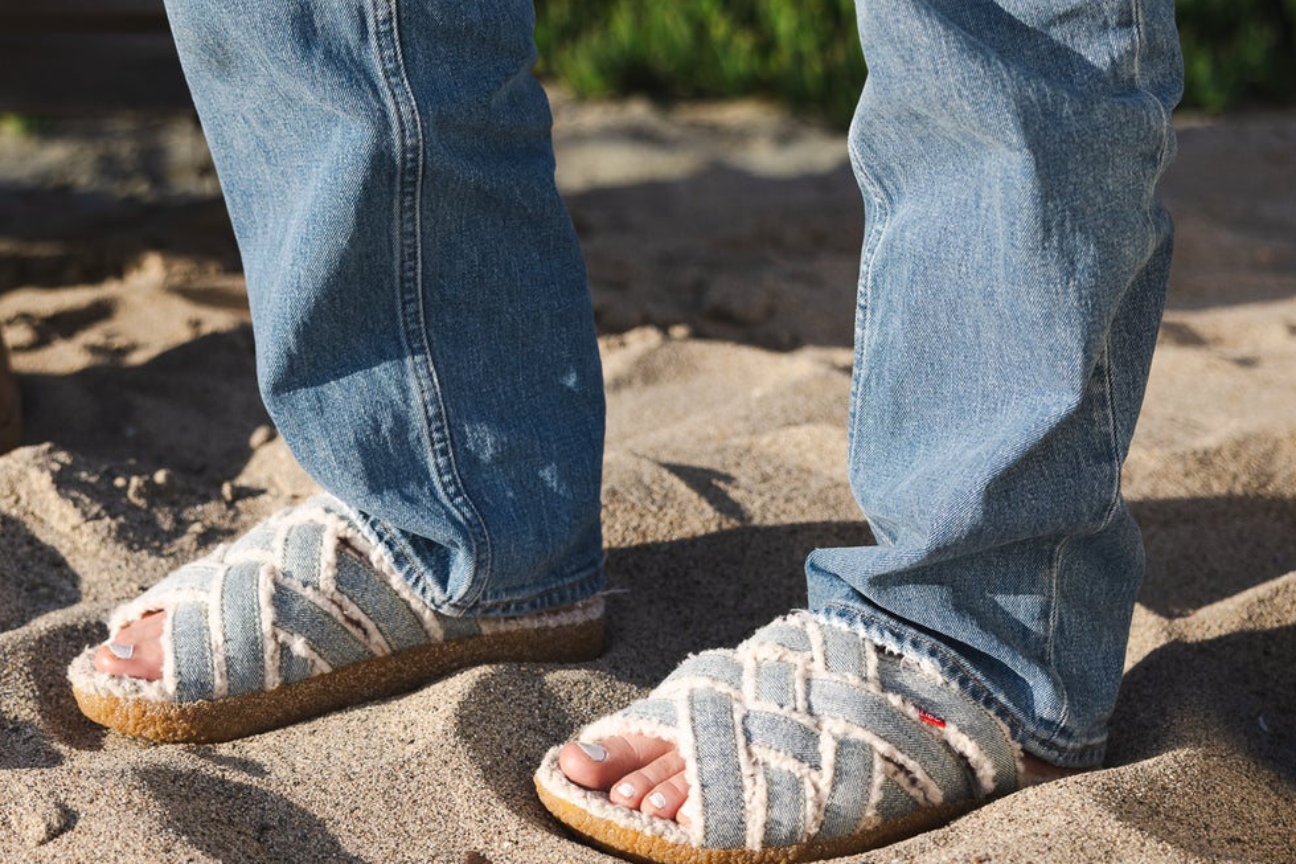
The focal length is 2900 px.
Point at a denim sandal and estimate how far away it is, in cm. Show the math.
Pixel: (303, 637)
Edges: (66, 672), (597, 600)
Apparent span = sqrt((597 - 66)^2 + (672 - 600)^2) = 536 px
Real span: about 24.3 cm
Distance from the camera = focal length * real span / apparent span = 2900 * 24.3 / 536 = 131.5 cm
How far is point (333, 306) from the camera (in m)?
1.285
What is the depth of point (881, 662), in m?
1.224
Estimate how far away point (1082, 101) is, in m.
1.132
